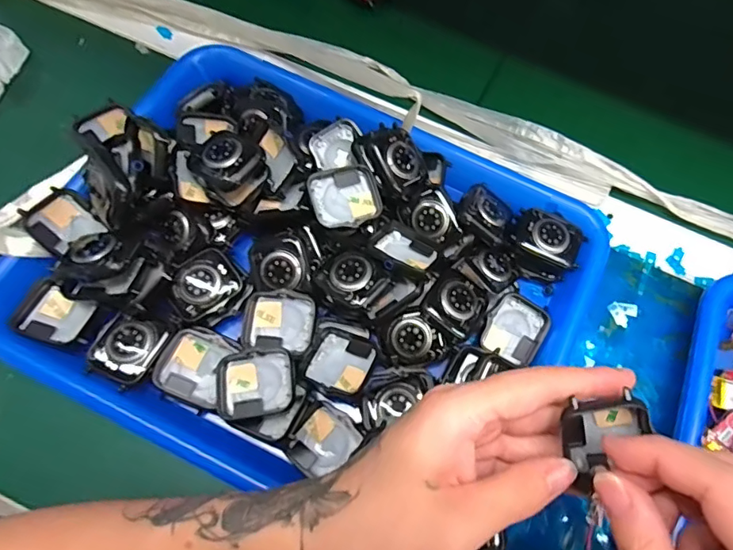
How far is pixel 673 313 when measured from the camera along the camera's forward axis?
1.059ft

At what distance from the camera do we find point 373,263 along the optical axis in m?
0.306

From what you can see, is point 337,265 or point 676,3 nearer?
point 337,265

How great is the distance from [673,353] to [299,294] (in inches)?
9.82

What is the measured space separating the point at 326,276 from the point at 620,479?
0.192 m

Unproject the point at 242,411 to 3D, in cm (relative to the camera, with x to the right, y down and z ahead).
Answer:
(-6.7, 7.7, 29.8)

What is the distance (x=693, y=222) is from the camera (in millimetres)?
343

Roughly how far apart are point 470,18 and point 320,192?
33.77 inches

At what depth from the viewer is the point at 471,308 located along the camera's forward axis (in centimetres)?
30.7

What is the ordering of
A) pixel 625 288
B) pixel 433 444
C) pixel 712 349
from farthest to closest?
1. pixel 625 288
2. pixel 712 349
3. pixel 433 444

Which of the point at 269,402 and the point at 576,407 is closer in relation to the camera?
the point at 576,407

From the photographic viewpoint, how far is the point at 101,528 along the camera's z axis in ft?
0.806

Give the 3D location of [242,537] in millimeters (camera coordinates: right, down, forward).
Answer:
(-50, 109, 221)

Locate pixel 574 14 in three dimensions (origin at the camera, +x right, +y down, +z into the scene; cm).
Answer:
(41.9, -52.3, 94.4)

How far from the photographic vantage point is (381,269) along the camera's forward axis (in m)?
0.303

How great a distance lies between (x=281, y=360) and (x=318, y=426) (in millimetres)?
47

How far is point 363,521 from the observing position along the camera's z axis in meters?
0.200

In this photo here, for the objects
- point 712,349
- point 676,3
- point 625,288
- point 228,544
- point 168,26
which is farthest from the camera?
point 676,3

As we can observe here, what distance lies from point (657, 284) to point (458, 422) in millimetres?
223

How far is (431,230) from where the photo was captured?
1.068 feet

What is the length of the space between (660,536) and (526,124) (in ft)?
0.930

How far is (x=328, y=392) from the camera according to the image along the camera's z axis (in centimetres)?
29.9

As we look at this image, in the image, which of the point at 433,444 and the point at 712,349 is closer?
the point at 433,444
